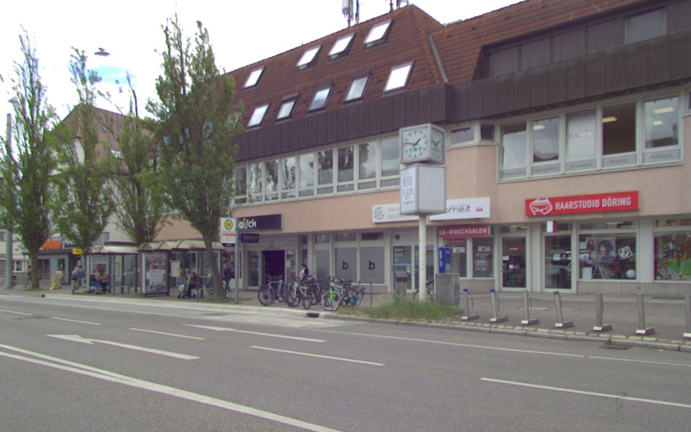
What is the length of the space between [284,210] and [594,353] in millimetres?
19806

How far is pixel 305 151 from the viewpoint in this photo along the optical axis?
26.8 m

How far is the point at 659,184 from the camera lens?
18372mm

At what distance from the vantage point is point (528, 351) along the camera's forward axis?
9.31 meters

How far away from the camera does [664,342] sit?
10.1 meters

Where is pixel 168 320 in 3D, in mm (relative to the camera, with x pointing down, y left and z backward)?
(2899, 5057, -14836)

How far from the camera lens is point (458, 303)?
1478cm

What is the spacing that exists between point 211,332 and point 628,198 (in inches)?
577

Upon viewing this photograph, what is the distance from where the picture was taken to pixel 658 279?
62.1ft

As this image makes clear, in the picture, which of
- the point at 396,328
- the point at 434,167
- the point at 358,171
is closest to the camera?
the point at 396,328

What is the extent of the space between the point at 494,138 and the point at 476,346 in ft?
44.9

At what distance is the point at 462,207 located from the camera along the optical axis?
848 inches

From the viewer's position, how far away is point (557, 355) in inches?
351

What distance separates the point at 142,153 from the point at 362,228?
40.8 feet

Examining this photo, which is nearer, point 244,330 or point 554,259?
point 244,330

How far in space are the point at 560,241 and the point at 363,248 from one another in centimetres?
861

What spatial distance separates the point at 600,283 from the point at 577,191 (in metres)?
3.34

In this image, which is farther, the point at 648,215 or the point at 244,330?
the point at 648,215

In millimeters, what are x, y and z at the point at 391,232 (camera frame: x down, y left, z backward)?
(726, -2079, -24672)

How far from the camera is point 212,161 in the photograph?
22.8m

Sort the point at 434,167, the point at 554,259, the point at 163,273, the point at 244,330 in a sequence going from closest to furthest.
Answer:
the point at 244,330 → the point at 434,167 → the point at 554,259 → the point at 163,273

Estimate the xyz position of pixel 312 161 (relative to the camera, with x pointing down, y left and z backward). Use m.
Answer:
(-2.76, 1.74, -28.13)

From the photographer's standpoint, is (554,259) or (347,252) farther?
(347,252)
